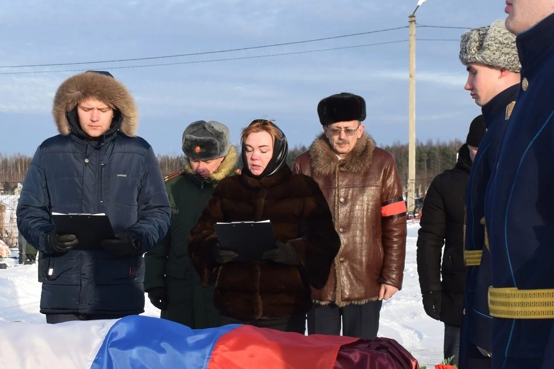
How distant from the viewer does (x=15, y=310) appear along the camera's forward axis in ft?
41.6

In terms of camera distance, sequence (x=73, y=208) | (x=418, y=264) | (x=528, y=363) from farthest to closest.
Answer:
(x=418, y=264) → (x=73, y=208) → (x=528, y=363)

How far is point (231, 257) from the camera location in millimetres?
4875

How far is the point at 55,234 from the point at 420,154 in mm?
54689

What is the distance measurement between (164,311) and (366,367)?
356cm

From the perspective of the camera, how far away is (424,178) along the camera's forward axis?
2122 inches

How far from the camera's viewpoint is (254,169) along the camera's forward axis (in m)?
5.17

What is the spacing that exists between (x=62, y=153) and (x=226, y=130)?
1.73 meters

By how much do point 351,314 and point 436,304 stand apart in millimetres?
620

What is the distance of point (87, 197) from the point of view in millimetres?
4657

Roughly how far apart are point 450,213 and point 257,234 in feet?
5.09

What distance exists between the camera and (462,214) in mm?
5745

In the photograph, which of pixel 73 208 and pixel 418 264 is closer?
pixel 73 208

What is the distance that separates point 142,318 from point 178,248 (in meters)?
3.10

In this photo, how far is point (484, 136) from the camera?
2939mm

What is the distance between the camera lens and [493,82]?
348cm

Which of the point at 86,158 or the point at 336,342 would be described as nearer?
the point at 336,342

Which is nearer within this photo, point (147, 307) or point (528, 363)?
point (528, 363)

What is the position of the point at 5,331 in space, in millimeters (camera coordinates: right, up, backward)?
(-880, -477, -2996)

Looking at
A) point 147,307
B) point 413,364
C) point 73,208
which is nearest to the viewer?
point 413,364

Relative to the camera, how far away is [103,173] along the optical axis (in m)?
4.68

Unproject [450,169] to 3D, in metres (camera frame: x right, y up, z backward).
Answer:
(0.99, 0.08, -5.55)

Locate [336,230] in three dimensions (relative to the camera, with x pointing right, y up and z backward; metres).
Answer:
(0.34, -0.27, -5.53)
